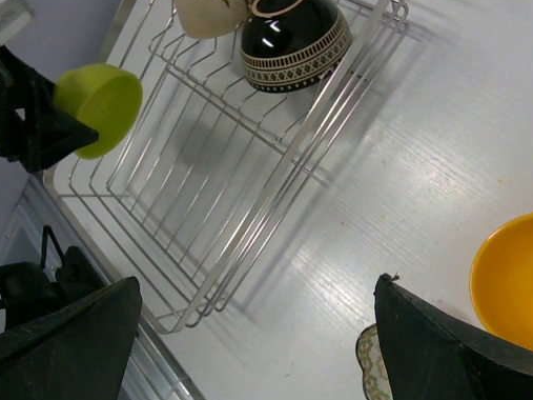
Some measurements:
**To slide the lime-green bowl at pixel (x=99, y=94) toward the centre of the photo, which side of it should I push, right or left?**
left

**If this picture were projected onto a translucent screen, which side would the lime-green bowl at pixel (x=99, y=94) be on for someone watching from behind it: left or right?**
right

